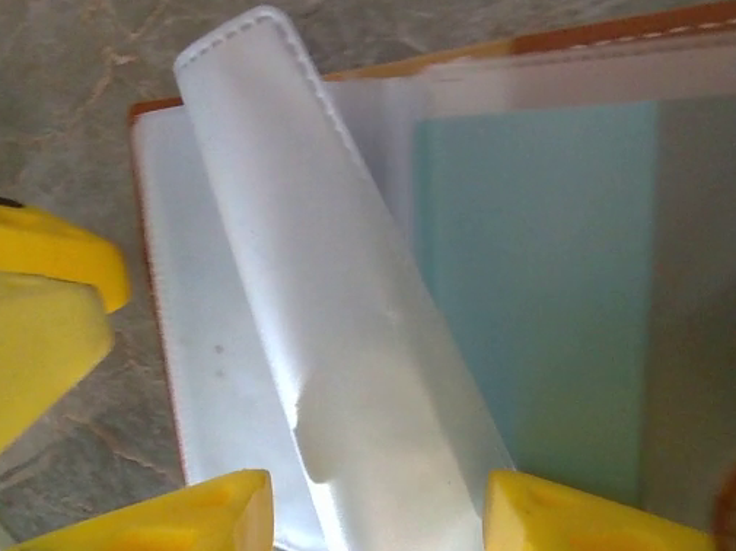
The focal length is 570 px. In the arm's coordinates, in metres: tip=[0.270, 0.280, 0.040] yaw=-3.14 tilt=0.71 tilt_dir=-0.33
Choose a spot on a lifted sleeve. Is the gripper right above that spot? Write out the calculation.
Lifted sleeve: at (344, 376)
Spot straight below the gripper: (390, 488)
Gap right in the picture ~ -0.008 m
Gap up in the picture ~ 0.019 m
Picture right, in the arm's axes = (cos(yaw), sin(yaw)) = (cos(-3.14), sin(-3.14)) = (-1.000, -0.002)
Picture up, in the arm's axes = (-sin(yaw), cos(yaw)) = (0.002, -1.000)
Move = gap right * picture right + gap up * picture up = -0.008 * (-1.000, -0.002) + 0.019 * (0.002, -1.000) = (0.008, -0.019) m
Target = tip + move = (0.270, 0.280) + (0.008, -0.019) = (0.278, 0.261) m
Length of the move = sqrt(0.008**2 + (-0.019)**2) = 0.021 m
Lined up (within 0.02 m)? 0.021 >= 0.02, so no
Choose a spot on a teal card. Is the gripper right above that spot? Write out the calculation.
Teal card: at (531, 273)
Spot straight below the gripper: (390, 488)
Gap right in the picture ~ 0.017 m
Gap up in the picture ~ 0.038 m
Picture right, in the arm's axes = (cos(yaw), sin(yaw)) = (cos(-3.14), sin(-3.14)) = (-1.000, -0.002)
Picture up, in the arm's axes = (-sin(yaw), cos(yaw)) = (0.002, -1.000)
Move = gap right * picture right + gap up * picture up = 0.017 * (-1.000, -0.002) + 0.038 * (0.002, -1.000) = (-0.017, -0.038) m
Target = tip + move = (0.270, 0.280) + (-0.017, -0.038) = (0.253, 0.242) m
Length of the move = sqrt((-0.017)**2 + (-0.038)**2) = 0.042 m
Lined up (within 0.02 m)? 0.042 >= 0.02, so no
